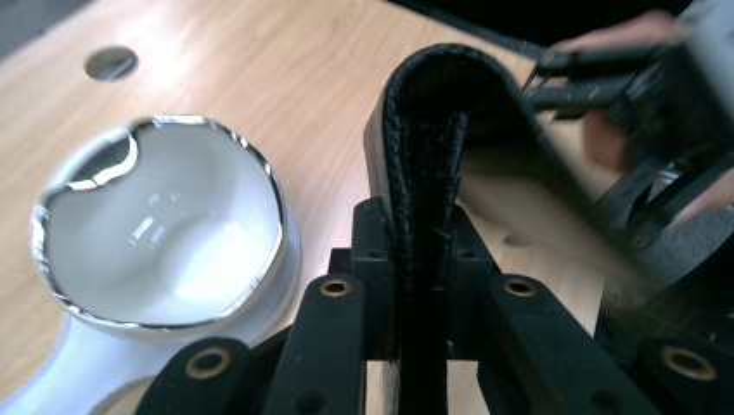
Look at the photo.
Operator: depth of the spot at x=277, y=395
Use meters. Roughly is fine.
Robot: Close to 0.05 meters.
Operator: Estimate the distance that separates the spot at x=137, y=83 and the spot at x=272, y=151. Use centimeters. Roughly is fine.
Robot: Around 16 centimeters.
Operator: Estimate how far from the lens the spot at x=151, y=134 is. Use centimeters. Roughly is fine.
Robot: Estimated at 22 centimeters.
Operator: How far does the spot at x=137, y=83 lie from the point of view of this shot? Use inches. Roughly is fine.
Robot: Approximately 14 inches.
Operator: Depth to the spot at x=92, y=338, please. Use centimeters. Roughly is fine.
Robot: Close to 25 centimeters.
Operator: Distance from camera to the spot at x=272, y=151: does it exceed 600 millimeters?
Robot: No.
